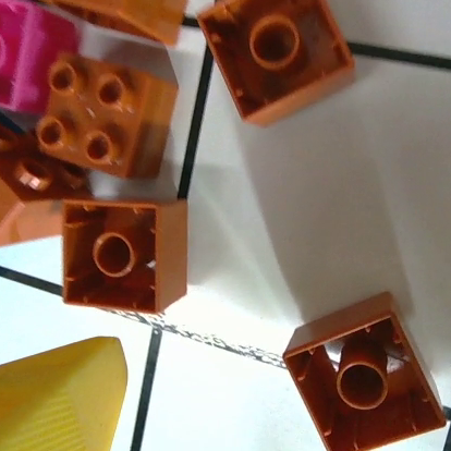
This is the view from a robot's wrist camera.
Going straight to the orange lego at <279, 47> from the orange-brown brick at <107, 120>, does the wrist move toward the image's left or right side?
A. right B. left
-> A. right
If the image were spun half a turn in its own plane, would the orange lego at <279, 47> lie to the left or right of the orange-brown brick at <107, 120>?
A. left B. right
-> A. left
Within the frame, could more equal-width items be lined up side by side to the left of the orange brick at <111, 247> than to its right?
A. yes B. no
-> B. no
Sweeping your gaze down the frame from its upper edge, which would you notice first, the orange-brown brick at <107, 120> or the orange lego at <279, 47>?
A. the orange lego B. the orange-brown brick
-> A. the orange lego
